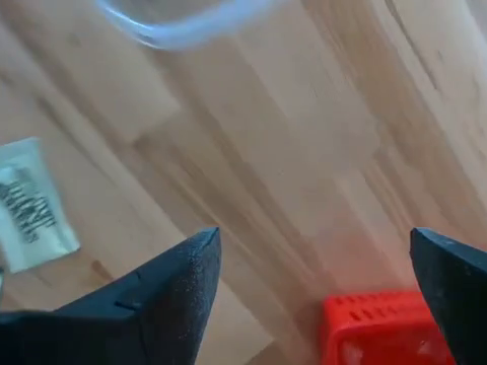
Q: The single packet sits on which side of the fingers, left or right? Tell me briefly.
A: Hmm, left.
Q: Measured only along the gripper's pointing direction, how far away from the fingertips is the single packet? Tell me briefly.
A: 0.058 m more.
